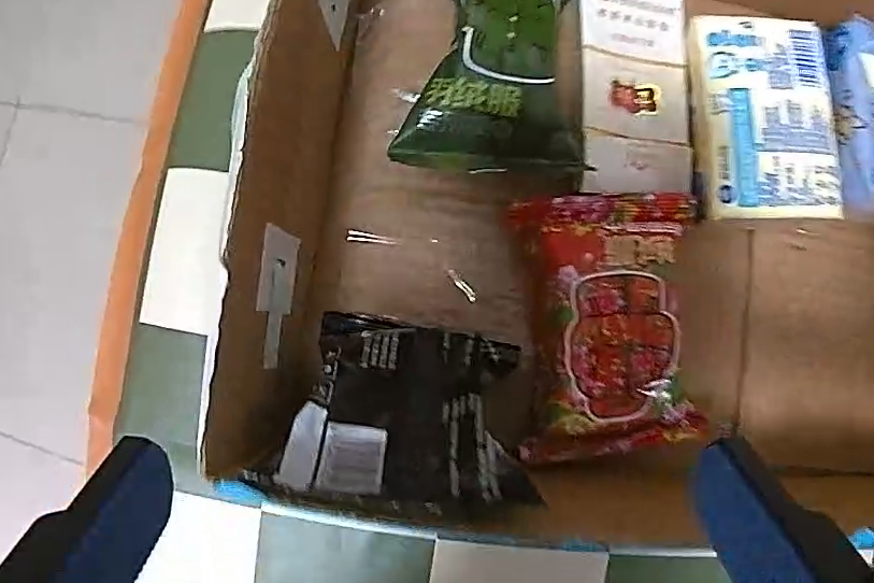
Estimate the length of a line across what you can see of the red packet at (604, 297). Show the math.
Physical size ~ 10.6 cm
Endpoints: (597, 195), (615, 453)
Size in the image = sqrt((615 - 597)**2 + (453 - 195)**2) = 259 px
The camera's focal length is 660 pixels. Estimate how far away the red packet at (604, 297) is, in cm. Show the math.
Distance = focal length * physical size / size in the image = 660 * 10.6 / 259 = 27.0 cm
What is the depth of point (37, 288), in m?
1.03
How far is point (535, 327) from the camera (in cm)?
27.2
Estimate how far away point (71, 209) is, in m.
1.05
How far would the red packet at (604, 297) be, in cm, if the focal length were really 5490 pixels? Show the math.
Distance = focal length * physical size / size in the image = 5490 * 10.6 / 259 = 224.7 cm
